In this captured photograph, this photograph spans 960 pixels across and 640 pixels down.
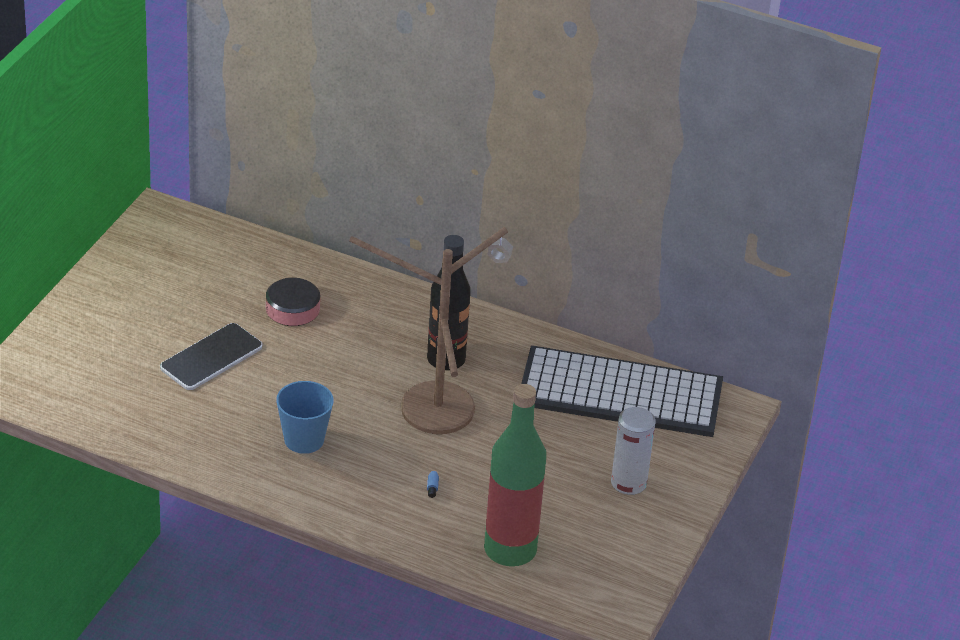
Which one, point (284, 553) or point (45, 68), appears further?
point (284, 553)

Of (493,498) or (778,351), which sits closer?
(493,498)

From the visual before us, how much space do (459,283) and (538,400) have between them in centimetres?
21.6

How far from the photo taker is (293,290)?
4.158m

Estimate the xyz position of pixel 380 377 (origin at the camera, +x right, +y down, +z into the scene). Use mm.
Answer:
(-152, 88, 4068)

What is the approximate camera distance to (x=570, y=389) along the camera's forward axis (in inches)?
159.31

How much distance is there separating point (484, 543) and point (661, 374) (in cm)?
46.0

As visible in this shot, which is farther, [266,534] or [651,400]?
[266,534]

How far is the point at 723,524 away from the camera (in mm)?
4538

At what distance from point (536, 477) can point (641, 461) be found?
9.36 inches

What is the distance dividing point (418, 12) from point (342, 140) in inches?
12.59

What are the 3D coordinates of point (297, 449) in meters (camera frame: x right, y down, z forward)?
(-0.269, 0.191, 3.925)

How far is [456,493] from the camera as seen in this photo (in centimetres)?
388.5

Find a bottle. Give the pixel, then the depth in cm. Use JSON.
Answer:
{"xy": [516, 486], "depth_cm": 367.6}

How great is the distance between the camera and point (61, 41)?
3946 mm

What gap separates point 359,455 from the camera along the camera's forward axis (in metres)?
3.934

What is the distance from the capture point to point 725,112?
4.027 m

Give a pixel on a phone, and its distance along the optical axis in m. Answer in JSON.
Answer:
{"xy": [211, 356], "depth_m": 4.070}

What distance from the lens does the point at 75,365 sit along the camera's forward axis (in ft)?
13.282
